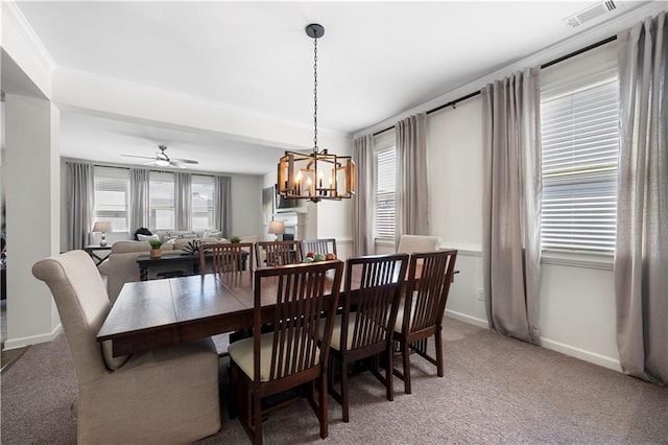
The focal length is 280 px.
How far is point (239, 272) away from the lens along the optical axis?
2.49 m

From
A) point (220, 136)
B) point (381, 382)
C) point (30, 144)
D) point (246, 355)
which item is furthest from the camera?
point (220, 136)

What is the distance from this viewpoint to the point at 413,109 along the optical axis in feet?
12.4

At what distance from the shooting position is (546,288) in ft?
8.37

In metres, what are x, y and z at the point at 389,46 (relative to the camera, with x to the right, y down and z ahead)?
(0.49, -1.54, 2.44)

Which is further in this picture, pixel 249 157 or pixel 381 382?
pixel 249 157

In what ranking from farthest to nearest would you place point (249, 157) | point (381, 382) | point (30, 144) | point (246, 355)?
point (249, 157) > point (30, 144) > point (381, 382) > point (246, 355)

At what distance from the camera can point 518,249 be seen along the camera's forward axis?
103 inches

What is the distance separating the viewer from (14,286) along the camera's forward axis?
2629 millimetres

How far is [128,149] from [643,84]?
24.3ft

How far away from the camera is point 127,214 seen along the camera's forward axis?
23.5 feet

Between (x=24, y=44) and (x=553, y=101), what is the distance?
4449 mm

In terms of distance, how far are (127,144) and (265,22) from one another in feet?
15.3

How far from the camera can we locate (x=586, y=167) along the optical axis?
233cm

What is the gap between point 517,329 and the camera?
2664 millimetres

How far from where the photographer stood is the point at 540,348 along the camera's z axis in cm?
253

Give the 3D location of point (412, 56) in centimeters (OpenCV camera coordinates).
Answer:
(74, -154, 261)

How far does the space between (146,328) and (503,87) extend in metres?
3.40

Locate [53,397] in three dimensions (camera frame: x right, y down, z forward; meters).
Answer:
(-1.87, 1.17, 1.87)

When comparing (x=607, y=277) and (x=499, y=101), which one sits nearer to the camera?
(x=607, y=277)

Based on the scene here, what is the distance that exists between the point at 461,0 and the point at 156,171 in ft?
26.1

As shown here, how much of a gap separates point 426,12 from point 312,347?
2402 millimetres
